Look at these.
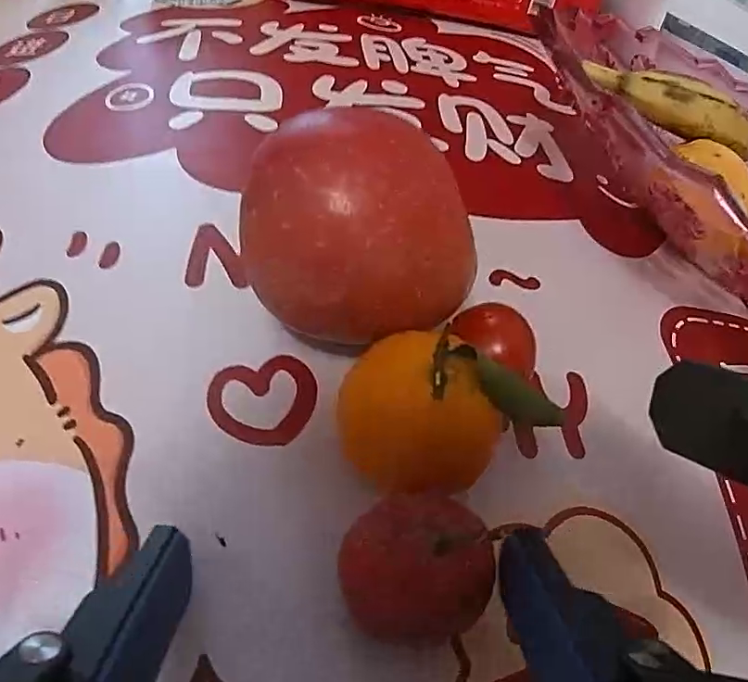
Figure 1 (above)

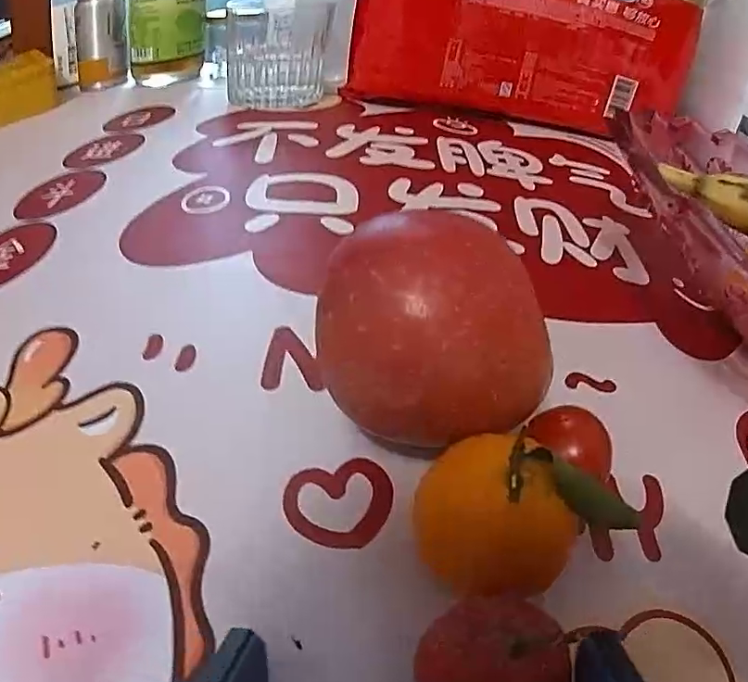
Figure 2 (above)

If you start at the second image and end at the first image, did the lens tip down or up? down
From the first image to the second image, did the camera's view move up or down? up
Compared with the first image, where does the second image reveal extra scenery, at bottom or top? top
